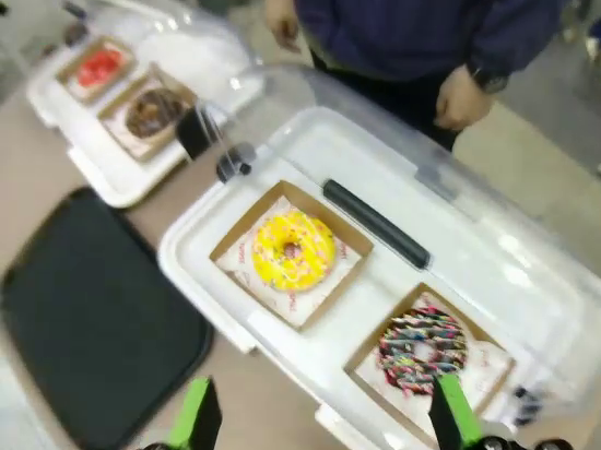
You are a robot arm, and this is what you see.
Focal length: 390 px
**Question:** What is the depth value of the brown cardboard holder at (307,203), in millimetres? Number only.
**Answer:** 459

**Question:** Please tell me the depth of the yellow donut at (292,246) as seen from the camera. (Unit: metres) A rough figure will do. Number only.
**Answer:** 0.45

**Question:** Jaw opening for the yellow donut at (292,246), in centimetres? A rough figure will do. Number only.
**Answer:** 9

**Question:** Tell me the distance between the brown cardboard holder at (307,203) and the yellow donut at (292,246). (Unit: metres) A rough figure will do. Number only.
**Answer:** 0.05

